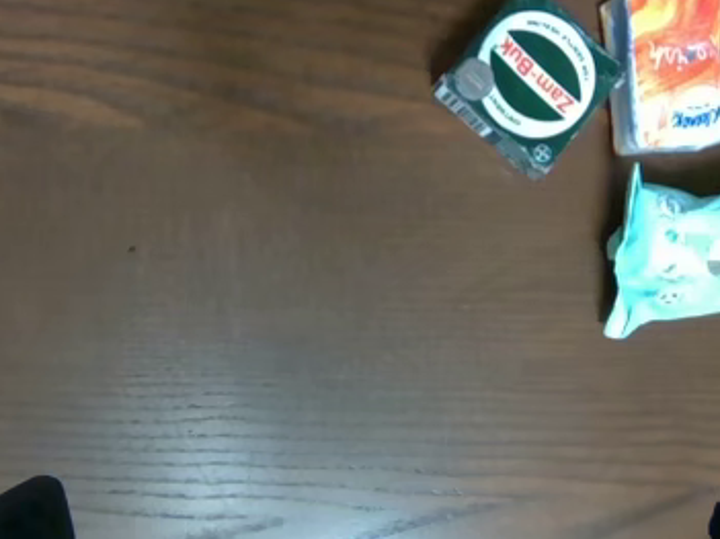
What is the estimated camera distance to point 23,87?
29.5 cm

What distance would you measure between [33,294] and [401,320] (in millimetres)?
165

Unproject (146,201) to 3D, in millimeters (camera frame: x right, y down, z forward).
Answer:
(-95, -30, 303)

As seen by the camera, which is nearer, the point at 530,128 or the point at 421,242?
the point at 530,128

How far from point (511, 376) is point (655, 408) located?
0.263ft

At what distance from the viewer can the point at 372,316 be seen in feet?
1.04

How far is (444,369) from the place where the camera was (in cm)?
32.1

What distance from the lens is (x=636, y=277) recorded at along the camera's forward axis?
30.2 cm

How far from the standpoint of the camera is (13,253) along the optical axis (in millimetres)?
297

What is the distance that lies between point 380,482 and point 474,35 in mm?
219

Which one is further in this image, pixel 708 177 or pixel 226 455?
pixel 708 177

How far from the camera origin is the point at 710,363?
337 mm

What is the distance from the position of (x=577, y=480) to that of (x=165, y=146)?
0.26 metres

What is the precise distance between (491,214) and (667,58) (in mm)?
105

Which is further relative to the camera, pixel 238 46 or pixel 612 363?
pixel 612 363

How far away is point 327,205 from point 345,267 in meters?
0.03

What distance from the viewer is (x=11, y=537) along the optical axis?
0.09 m

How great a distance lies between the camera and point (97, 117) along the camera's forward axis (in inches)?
11.76

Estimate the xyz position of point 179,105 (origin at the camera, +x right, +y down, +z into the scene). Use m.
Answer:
(-0.080, -0.073, 0.302)

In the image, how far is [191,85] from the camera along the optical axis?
0.993 feet

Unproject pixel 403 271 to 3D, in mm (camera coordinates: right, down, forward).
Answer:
(21, 1, 317)
